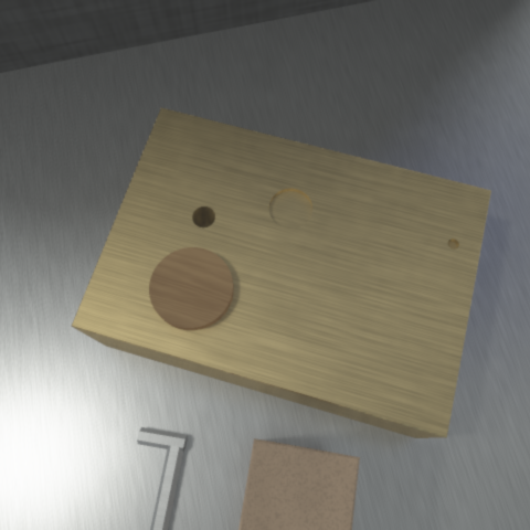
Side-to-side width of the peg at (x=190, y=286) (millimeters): 43
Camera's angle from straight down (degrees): 18
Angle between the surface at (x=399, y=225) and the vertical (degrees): 90
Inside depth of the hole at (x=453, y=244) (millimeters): 4
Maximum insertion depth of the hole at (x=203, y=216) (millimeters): 25
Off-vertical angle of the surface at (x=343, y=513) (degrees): 90
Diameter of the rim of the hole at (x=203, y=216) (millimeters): 13
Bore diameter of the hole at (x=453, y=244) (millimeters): 6
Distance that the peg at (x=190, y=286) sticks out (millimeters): 7
